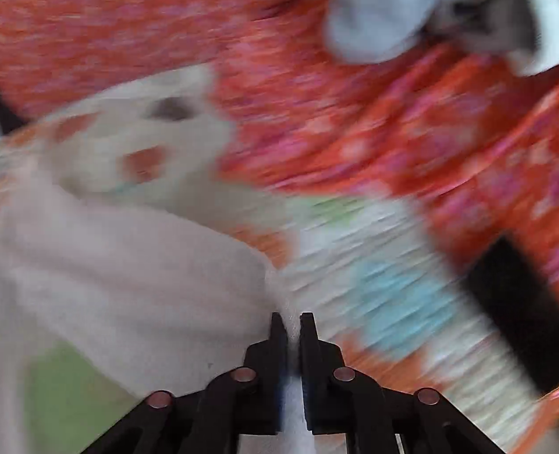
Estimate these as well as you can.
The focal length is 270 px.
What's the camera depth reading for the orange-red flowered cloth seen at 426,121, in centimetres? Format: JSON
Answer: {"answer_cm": 22.7}
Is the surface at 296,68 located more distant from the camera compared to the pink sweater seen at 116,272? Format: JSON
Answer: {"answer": true}
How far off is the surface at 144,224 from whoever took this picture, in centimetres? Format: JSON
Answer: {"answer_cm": 21.6}
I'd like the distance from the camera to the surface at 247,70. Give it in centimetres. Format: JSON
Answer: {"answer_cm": 34.4}
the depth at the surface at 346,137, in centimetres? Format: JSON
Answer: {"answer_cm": 27.3}
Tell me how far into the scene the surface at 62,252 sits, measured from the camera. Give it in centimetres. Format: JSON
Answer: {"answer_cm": 18.1}
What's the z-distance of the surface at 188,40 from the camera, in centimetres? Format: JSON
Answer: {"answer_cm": 40.4}
